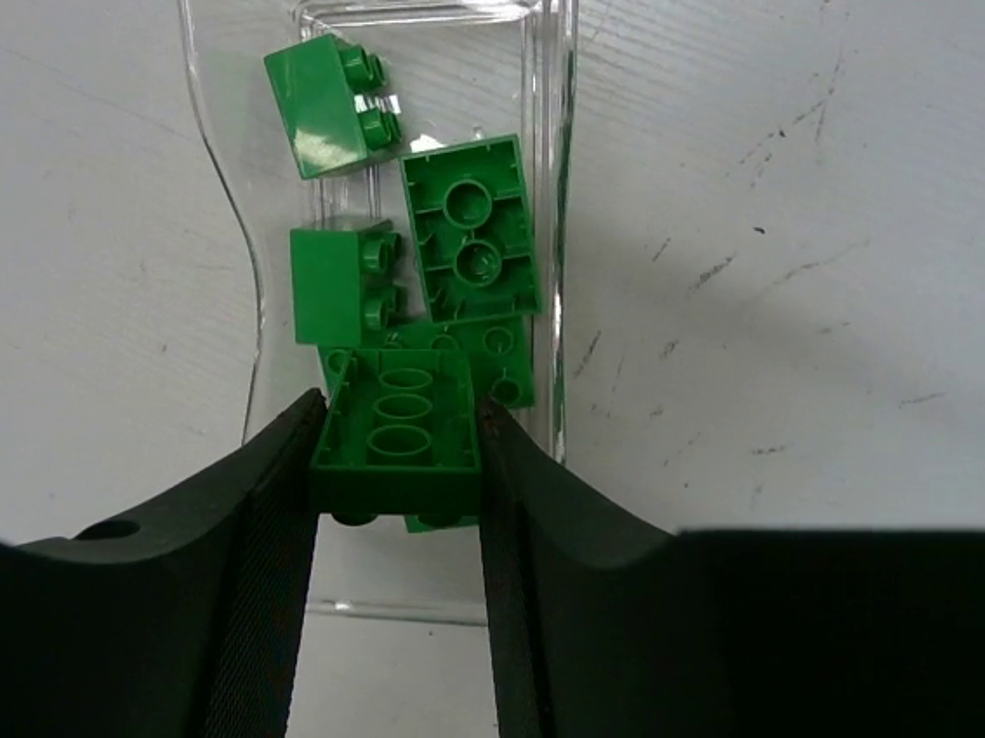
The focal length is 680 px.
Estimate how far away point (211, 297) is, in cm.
22.4
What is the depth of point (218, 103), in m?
0.206
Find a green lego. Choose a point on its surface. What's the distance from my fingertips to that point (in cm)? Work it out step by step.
Where the fingertips would meet: at (400, 407), depth ≈ 14.9 cm
Green lego: at (318, 77), depth ≈ 16.7 cm
Forward = object depth − fingertip depth = 16.7 − 14.9 = 1.8 cm
Right of the fingertips ≈ -2.1 cm
Down from the fingertips ≈ -7.9 cm
Distance = √(forward² + right² + down²) = √(1.8² + (-2.1)² + (-7.9)²) = 8.4 cm
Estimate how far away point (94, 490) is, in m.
0.251
